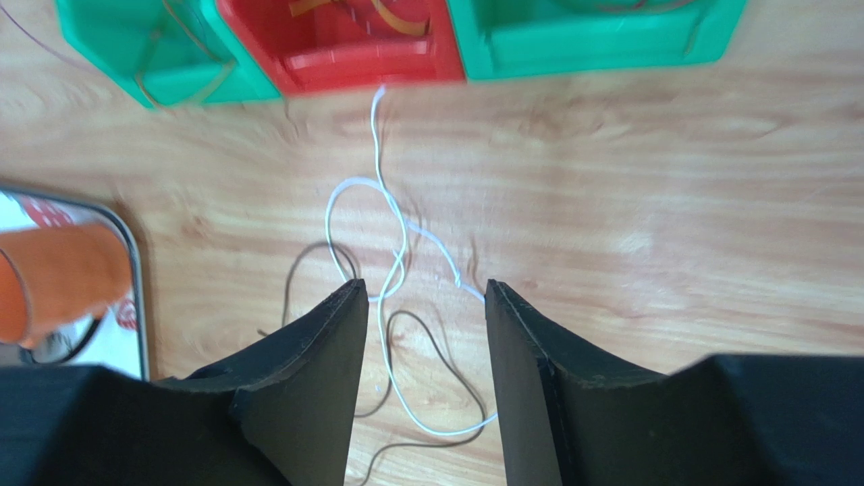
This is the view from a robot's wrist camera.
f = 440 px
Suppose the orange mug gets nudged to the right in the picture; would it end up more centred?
yes
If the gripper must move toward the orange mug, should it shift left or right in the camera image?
left
